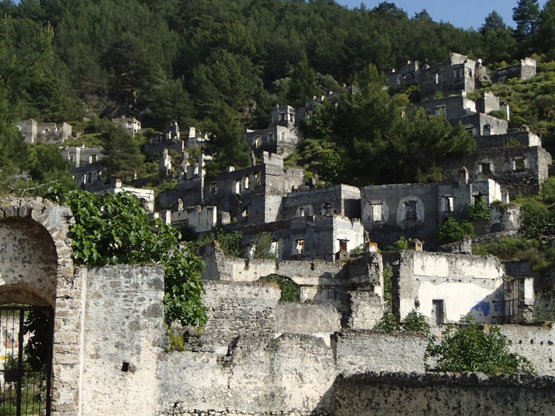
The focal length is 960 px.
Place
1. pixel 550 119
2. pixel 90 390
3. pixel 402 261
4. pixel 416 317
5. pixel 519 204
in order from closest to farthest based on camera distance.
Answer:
pixel 90 390 < pixel 416 317 < pixel 402 261 < pixel 519 204 < pixel 550 119

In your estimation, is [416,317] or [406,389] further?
[416,317]

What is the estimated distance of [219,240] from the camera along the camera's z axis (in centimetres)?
4955

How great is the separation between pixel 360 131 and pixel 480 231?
13.6 metres

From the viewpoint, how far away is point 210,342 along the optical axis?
1848 centimetres

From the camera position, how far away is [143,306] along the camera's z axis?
17473 millimetres

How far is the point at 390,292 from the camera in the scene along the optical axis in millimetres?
34427

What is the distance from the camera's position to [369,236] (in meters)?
52.6

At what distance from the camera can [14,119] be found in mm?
19349

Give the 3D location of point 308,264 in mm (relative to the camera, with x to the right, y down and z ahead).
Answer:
(1104, 2017, 34381)

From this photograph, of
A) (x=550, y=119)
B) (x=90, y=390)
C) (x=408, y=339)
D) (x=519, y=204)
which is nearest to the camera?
(x=90, y=390)

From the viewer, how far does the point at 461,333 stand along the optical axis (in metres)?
23.9

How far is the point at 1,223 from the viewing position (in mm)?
17319

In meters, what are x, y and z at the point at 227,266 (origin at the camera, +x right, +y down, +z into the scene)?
(-1.67, 1.95, 31.74)

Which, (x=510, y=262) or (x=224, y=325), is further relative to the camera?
(x=510, y=262)

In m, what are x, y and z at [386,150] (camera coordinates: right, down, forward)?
(6.69, -3.54, 59.00)

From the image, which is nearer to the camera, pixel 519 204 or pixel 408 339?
pixel 408 339

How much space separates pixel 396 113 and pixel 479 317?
2718 centimetres

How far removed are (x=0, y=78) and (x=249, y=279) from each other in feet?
47.6

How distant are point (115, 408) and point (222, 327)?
20.7 ft

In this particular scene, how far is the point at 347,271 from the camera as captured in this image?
32356 millimetres

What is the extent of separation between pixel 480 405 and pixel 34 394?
11.6 metres

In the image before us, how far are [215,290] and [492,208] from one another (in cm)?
3111
